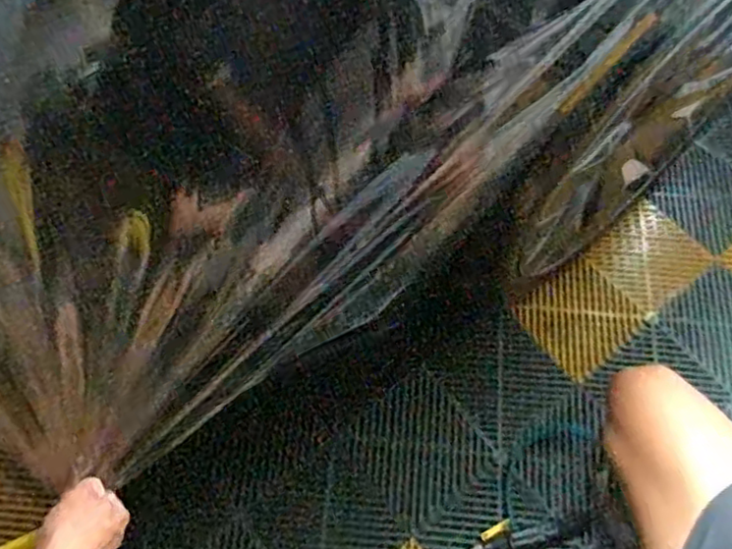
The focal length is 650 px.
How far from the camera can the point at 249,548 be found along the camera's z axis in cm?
103.3

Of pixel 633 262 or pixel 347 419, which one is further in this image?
pixel 633 262

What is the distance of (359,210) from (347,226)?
0.051ft

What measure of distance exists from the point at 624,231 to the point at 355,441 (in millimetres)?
682

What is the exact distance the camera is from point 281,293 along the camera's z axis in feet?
1.727

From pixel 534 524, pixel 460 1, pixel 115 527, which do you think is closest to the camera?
pixel 460 1

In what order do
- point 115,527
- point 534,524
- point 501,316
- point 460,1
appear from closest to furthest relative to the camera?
point 460,1, point 115,527, point 534,524, point 501,316

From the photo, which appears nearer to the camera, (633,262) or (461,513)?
(461,513)

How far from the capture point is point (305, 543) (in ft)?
3.390

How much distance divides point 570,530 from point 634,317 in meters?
0.418

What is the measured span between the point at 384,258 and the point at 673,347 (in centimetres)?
85.8

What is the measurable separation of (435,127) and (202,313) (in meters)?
0.227

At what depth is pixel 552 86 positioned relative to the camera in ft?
1.739

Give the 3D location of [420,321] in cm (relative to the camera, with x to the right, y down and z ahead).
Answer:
(9.7, 8.5, 116.7)

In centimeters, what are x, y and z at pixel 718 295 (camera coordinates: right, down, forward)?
(67.4, 4.0, 124.8)

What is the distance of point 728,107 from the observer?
1.404m

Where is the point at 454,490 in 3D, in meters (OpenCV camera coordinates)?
(0.146, 0.358, 1.070)

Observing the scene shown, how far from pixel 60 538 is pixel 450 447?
72.1 cm

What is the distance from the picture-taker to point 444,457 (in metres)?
1.098

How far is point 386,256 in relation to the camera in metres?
0.563

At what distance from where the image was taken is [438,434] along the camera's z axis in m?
1.118

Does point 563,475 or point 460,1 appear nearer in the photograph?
point 460,1

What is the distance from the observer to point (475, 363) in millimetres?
1165
